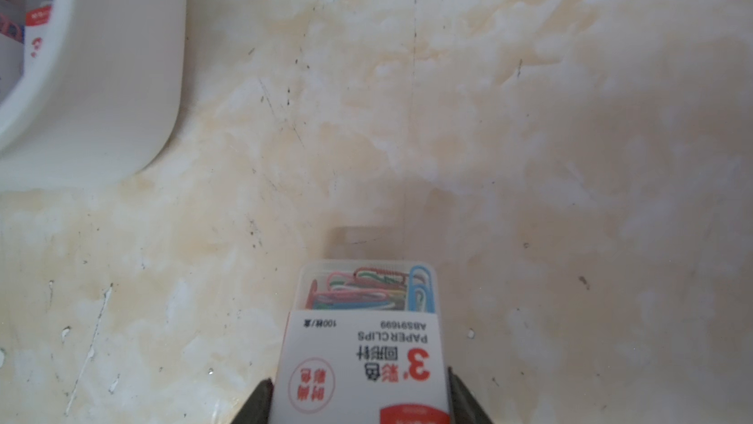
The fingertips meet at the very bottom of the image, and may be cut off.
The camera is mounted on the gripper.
the white storage box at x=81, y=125 above/below tool axis (wrist cam):
up: 0.070 meters
L/R of the white storage box w.r.t. gripper:
left
forward distance from the fingertips along the approach axis to the white storage box:
0.037 meters
